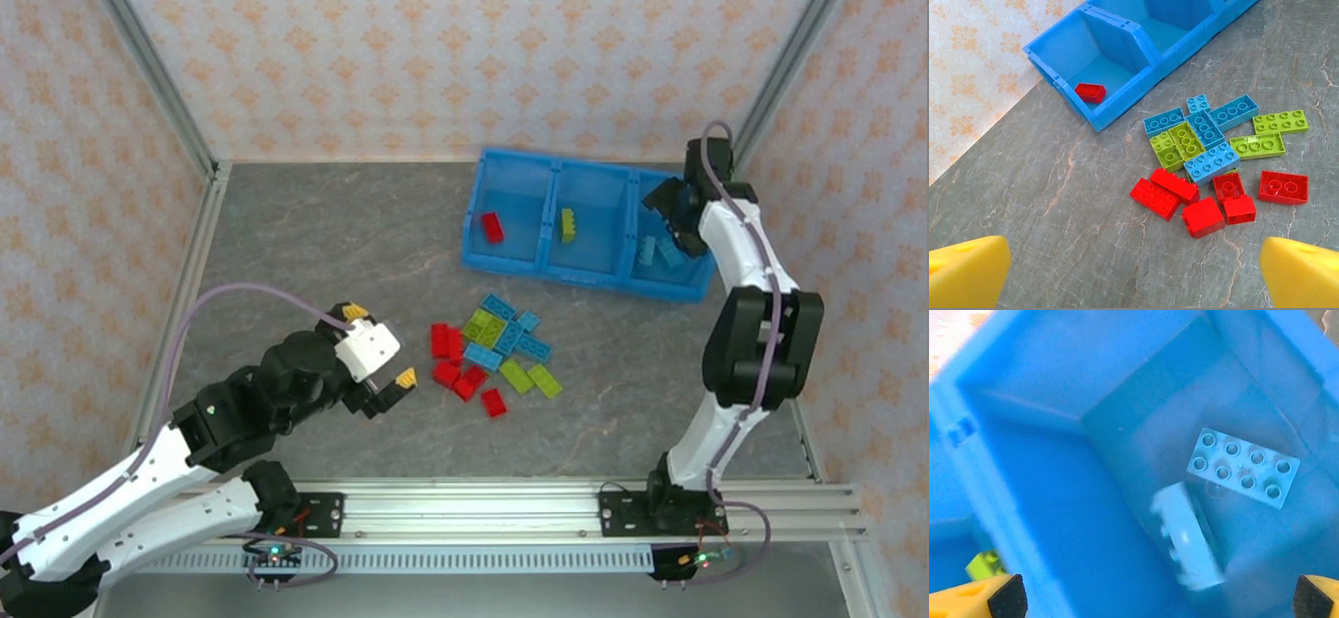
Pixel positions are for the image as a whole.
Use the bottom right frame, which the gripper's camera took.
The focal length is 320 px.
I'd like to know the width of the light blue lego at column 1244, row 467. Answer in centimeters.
3.2 cm
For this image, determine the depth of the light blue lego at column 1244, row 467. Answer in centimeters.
20.3 cm
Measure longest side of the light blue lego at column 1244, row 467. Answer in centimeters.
6.4 cm
